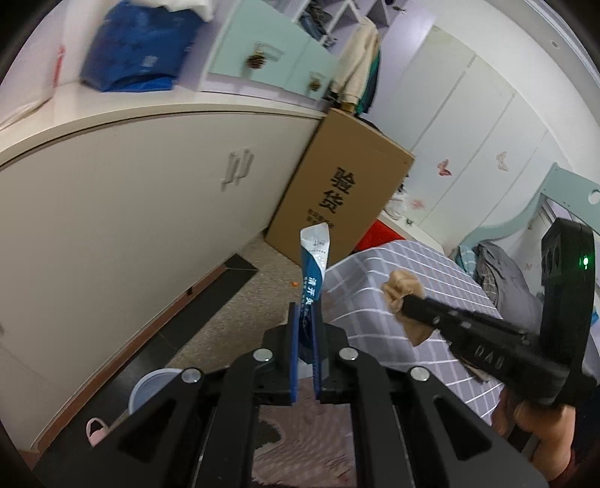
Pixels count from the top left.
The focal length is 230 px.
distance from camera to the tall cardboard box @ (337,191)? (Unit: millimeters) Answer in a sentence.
In camera coordinates, the tall cardboard box @ (337,191) has a depth of 1044 mm.
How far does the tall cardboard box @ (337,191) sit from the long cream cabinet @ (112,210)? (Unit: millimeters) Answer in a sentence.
Measured point to point, the long cream cabinet @ (112,210) and the tall cardboard box @ (337,191) are 919 mm apart.
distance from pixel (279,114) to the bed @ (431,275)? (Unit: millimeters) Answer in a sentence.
The distance of pixel (279,114) from the bed @ (431,275) is about 613 mm.
